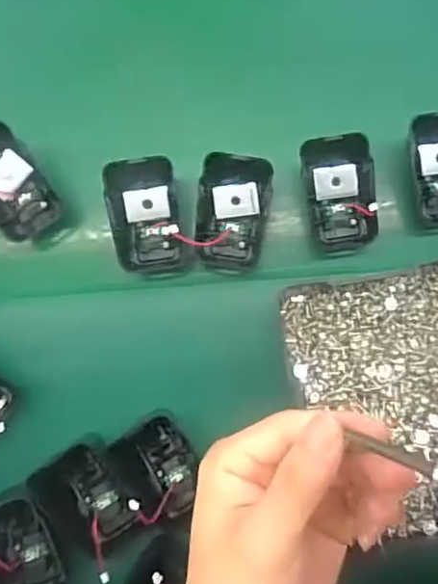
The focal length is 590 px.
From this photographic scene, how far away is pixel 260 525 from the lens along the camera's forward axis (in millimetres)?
230

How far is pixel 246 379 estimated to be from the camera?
453 mm

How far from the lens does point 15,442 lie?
15.77 inches

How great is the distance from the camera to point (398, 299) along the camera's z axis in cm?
34.7

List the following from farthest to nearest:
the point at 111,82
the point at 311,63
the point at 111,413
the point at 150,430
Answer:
the point at 311,63
the point at 111,82
the point at 111,413
the point at 150,430

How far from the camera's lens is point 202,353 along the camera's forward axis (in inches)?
17.91

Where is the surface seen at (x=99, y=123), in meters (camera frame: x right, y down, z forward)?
(-0.142, -0.203, 0.716)

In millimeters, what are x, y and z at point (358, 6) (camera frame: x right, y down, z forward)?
(212, -432, 850)

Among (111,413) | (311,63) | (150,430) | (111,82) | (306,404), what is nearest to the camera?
(306,404)

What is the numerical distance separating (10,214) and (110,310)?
0.10m

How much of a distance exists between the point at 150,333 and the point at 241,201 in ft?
0.44

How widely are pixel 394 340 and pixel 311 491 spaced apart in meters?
0.15

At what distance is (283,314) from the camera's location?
0.35 meters

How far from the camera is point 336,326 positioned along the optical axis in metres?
0.35

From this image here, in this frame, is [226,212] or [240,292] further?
[240,292]

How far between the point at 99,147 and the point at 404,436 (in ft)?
1.75

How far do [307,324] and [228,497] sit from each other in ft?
0.43

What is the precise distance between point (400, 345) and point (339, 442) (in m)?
0.14

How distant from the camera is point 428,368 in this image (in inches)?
13.40

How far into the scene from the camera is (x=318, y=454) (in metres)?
0.22

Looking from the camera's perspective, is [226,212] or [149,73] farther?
[149,73]

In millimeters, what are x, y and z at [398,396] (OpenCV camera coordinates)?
(107, 62, 343)

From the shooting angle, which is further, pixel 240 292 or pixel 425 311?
pixel 240 292
